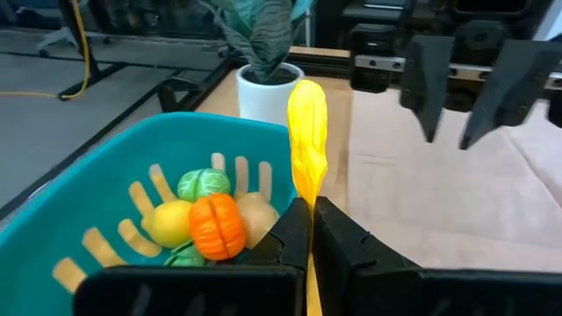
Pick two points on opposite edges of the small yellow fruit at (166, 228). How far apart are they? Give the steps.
True size ~ 3.8 cm
Opposite edges: (166, 202), (166, 247)
Size in the image = 247 - 202 = 45 px
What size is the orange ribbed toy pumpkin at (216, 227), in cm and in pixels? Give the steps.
True size ~ 4.8 cm
Opposite edges: (210, 195), (223, 259)
Size in the image = sqrt((223 - 210)**2 + (259 - 195)**2) = 65 px
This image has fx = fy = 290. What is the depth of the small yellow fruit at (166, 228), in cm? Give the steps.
Distance = focal length * true size / size in the image = 290 * 3.8 / 45 = 24.5 cm
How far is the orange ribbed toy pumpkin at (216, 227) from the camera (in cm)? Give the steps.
Distance = focal length * true size / size in the image = 290 * 4.8 / 65 = 21.4 cm
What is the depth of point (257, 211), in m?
0.255
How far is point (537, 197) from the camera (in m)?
0.320
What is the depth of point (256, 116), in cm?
40.4
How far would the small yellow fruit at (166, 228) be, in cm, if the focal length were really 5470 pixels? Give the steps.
Distance = focal length * true size / size in the image = 5470 * 3.8 / 45 = 461.9 cm
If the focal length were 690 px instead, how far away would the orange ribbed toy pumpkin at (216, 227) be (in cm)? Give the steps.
Distance = focal length * true size / size in the image = 690 * 4.8 / 65 = 51.0 cm
